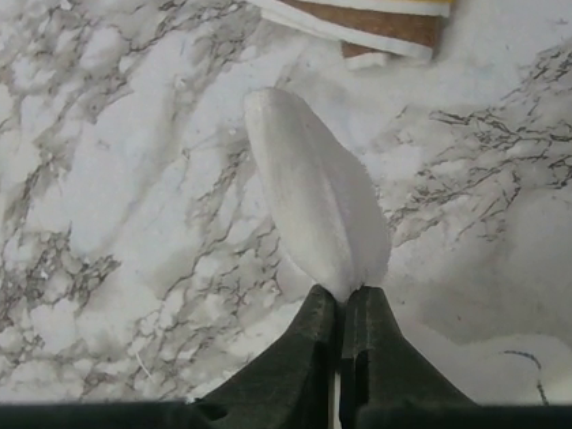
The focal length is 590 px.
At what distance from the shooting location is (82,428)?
35mm

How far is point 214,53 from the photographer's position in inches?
14.46

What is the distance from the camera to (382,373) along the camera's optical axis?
87 millimetres

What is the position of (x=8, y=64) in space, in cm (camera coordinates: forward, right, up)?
(49.0, -20.9, 11.5)

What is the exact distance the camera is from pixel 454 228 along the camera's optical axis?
28.8cm

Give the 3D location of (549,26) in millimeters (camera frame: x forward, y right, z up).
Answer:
(251, 118, 84)

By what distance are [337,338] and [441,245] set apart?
191 millimetres

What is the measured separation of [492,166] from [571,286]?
6.7 cm

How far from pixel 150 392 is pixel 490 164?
11.61 inches

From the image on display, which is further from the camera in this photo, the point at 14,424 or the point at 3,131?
the point at 3,131

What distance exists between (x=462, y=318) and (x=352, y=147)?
10.7 cm

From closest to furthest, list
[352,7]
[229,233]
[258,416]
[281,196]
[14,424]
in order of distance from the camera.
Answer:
[14,424] < [258,416] < [281,196] < [352,7] < [229,233]

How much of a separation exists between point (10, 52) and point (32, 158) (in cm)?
8.3

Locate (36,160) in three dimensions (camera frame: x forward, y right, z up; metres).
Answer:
(0.484, -0.188, 0.041)

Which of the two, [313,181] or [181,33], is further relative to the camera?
[181,33]

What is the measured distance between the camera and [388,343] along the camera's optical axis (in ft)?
0.33

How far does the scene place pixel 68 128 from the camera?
45.6 cm

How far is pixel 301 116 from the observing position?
5.67 inches

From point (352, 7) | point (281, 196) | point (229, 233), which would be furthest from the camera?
point (229, 233)

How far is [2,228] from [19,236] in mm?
23

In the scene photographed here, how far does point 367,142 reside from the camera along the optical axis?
312 mm

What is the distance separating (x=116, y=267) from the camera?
443 millimetres
